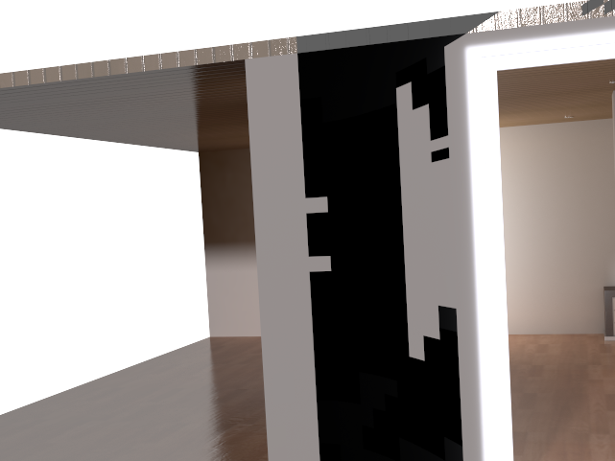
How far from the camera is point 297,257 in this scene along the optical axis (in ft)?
17.1

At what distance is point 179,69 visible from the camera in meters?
5.51

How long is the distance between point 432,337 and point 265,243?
118 centimetres

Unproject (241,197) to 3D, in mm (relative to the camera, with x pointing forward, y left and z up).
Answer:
(12204, 949, 466)

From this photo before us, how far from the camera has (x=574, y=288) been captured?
1085cm

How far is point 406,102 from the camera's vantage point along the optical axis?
4986 millimetres

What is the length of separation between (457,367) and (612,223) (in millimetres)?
6505

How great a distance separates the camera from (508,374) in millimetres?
4891

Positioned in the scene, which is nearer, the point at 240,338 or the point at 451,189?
the point at 451,189

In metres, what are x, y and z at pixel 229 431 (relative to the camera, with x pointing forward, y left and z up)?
(6.83, 0.63, -1.63)

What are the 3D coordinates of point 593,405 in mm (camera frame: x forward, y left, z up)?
(7045, -2379, -1461)

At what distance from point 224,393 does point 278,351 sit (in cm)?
325

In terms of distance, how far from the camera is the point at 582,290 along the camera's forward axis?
10.8m

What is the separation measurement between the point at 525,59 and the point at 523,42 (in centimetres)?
10

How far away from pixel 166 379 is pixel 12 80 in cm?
439

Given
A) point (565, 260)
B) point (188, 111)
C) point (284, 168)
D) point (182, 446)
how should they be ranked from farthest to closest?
1. point (565, 260)
2. point (188, 111)
3. point (182, 446)
4. point (284, 168)

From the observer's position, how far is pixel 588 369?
8558 millimetres

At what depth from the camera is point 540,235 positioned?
1096cm

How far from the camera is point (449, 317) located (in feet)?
16.2

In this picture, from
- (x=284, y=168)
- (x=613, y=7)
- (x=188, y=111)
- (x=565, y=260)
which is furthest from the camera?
(x=565, y=260)

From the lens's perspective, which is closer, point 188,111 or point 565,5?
point 565,5

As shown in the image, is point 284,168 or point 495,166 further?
point 284,168

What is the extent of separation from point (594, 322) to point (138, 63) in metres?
7.43
